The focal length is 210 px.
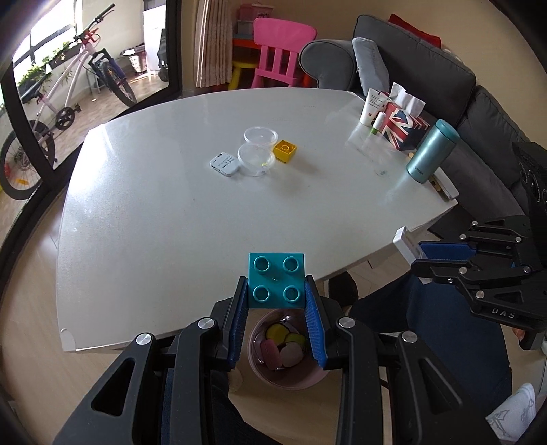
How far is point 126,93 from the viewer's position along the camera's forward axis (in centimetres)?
98.8

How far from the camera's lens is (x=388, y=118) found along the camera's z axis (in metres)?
0.45

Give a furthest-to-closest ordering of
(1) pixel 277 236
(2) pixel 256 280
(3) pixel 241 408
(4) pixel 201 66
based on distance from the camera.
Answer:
(4) pixel 201 66, (3) pixel 241 408, (1) pixel 277 236, (2) pixel 256 280

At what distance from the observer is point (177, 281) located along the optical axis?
0.23 meters

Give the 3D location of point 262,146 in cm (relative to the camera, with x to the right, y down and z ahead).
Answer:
(-2.3, -14.6, 33.7)

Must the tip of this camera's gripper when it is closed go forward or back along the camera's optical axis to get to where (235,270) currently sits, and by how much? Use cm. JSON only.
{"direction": "forward", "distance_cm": 12.1}

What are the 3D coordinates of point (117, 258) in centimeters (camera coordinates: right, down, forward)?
(-21.9, 3.6, 22.8)

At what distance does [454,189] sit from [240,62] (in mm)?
1423

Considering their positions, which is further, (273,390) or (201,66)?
(201,66)

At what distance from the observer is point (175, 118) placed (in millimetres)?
391

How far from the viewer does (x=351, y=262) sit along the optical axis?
0.923ft

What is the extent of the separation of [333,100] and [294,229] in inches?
19.78

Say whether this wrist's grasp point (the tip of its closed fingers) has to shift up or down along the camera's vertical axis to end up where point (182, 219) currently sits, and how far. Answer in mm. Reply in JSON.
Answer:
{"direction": "up", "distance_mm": 53}

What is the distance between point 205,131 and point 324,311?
41.1 cm

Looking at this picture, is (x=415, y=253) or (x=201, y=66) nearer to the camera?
(x=415, y=253)

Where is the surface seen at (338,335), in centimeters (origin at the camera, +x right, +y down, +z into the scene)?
(2.5, 4.2, 7.6)

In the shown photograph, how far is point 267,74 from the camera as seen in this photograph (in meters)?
1.03

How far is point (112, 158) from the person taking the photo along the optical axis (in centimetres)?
31.1

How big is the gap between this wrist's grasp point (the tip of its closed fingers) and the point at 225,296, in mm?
126

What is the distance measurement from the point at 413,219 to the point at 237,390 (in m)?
0.67

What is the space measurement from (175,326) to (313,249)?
0.20 m

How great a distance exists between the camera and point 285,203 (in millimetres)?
312

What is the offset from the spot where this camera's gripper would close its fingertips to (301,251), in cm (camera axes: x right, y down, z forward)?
(3.3, -1.0, 14.7)

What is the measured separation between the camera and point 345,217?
31.9 cm

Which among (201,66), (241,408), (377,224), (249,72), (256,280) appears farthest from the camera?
(249,72)

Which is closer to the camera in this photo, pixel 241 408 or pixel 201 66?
pixel 241 408

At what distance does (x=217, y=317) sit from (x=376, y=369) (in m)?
0.07
